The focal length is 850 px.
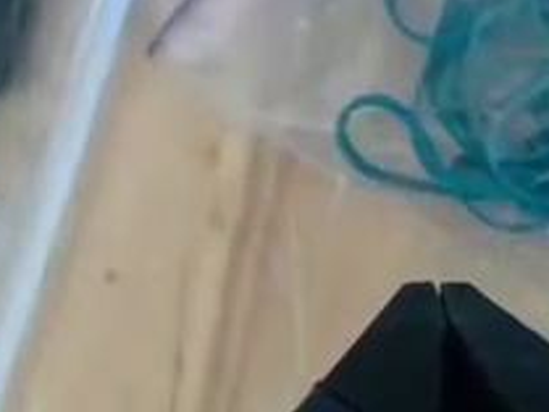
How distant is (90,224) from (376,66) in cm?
8.4

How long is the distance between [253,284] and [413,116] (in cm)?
5.7

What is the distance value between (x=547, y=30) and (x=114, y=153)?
11.2cm

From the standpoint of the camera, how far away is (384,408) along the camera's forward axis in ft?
0.232

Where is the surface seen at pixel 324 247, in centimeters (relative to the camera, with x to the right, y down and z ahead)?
(1.3, 1.0, 20.8)

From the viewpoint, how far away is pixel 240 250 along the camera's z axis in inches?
8.40

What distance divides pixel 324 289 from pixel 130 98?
70 mm

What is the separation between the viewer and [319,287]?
0.683ft

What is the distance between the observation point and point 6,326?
0.231 m

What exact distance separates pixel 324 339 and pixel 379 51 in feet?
0.234

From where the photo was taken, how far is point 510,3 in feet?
0.638

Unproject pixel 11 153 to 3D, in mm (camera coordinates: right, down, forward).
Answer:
(-68, -14, 228)

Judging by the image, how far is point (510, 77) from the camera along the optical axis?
0.637 ft

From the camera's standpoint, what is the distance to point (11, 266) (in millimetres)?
230

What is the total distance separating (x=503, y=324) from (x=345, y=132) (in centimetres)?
12.0

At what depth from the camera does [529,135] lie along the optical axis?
0.192 m

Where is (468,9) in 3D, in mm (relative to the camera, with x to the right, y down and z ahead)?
(46, -47, 197)

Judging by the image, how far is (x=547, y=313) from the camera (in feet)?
0.634
